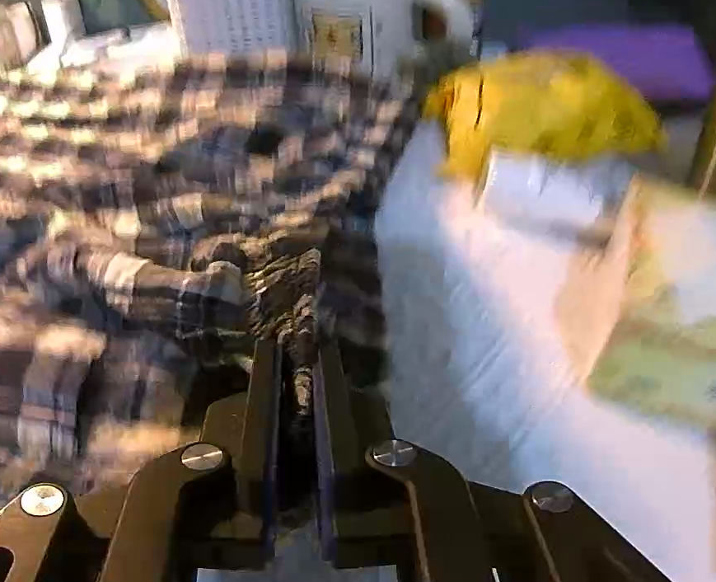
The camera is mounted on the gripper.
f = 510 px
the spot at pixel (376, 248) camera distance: 233 millimeters.
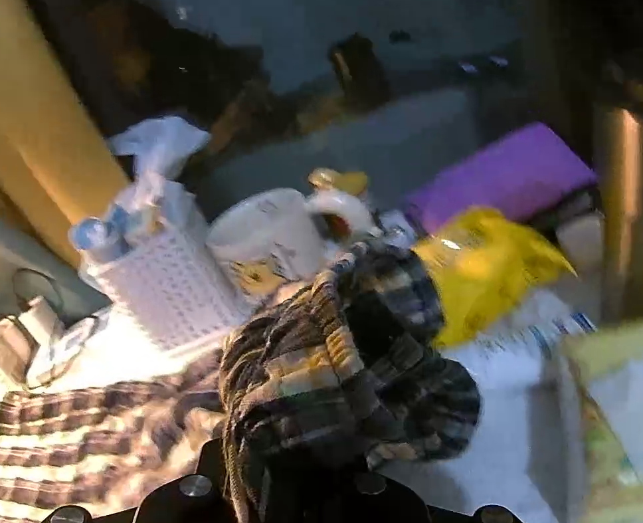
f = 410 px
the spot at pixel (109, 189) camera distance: 372 millimeters.
